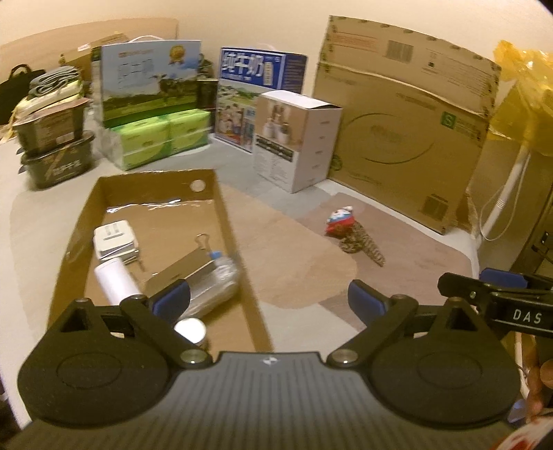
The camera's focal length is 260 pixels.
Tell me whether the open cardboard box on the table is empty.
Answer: No, it isn't.
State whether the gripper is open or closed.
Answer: Open.
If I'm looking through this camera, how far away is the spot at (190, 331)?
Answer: Approx. 230 millimetres.
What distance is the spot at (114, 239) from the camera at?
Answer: Approx. 315 millimetres.
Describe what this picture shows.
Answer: A black two-fingered gripper is held over a pale table with an open cardboard box of assorted items, a small patterned object, and several boxes and containers towards the back, while part of another robotic device and a person's hand show at the right edge.
